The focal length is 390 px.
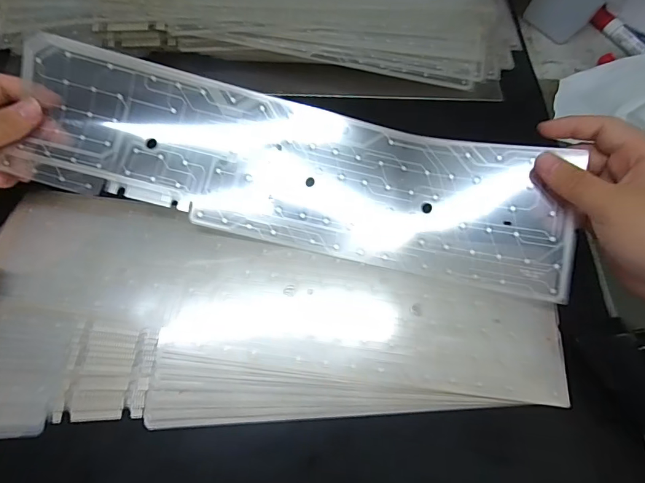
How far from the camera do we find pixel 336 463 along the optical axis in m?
0.260

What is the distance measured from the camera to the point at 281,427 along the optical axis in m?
0.265

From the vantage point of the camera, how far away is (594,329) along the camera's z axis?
0.938 ft

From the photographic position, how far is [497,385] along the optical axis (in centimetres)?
27.7

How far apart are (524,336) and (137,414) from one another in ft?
0.893

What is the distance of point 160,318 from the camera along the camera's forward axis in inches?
10.82

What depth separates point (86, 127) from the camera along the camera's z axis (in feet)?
0.952

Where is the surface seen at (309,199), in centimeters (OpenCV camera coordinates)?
(-1.1, -3.3, 30.6)

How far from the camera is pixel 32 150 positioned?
280mm

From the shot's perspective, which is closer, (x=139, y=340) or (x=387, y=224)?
(x=139, y=340)

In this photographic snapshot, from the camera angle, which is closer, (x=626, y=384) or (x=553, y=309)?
(x=626, y=384)

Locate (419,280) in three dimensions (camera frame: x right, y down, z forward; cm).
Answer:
(7.2, 2.9, 30.1)

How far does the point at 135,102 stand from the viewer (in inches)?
11.55

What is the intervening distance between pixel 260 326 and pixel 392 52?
252 millimetres

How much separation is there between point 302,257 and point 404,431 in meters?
0.136

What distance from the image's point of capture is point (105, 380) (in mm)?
262

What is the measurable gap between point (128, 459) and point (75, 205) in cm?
18.9

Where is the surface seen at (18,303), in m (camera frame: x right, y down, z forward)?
(-0.215, 0.044, 0.272)

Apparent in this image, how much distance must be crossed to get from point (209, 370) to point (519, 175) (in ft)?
0.875

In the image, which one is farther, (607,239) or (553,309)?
(553,309)

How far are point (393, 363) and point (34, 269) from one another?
268 mm
